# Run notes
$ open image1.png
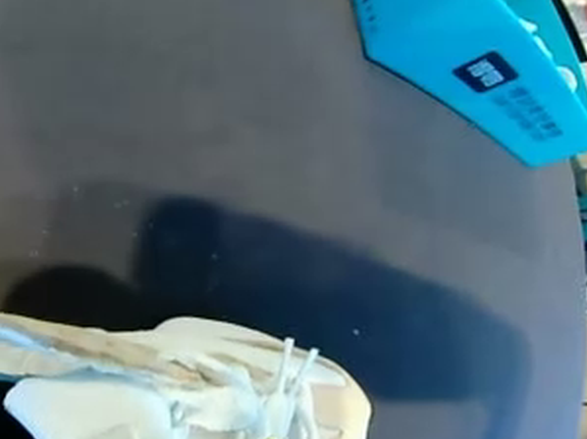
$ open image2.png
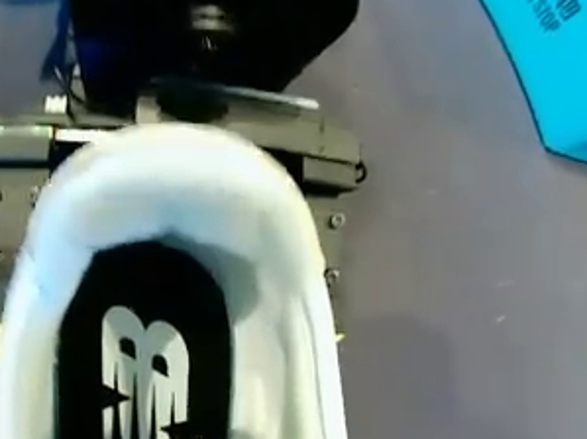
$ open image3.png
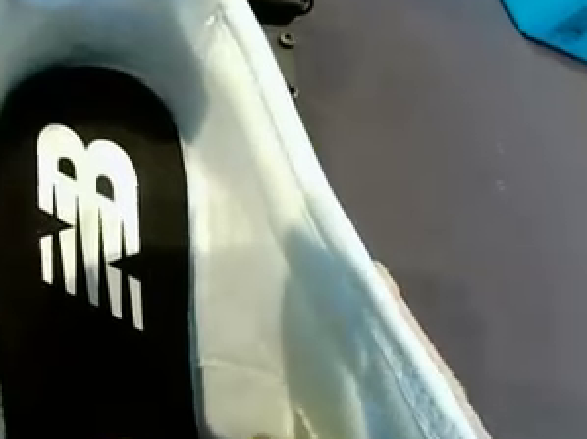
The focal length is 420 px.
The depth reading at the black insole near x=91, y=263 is 9.9 cm.
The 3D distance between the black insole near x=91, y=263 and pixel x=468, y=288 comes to 16.5 cm.
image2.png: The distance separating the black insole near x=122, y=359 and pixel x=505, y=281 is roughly 21.9 cm.
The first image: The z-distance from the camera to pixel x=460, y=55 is 34.7 cm.
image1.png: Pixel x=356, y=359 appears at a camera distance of 28.0 cm.
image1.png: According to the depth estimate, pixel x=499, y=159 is 49.2 cm from the camera.
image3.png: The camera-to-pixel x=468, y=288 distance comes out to 18.6 cm.
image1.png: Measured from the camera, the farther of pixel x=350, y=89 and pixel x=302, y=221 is pixel x=350, y=89.
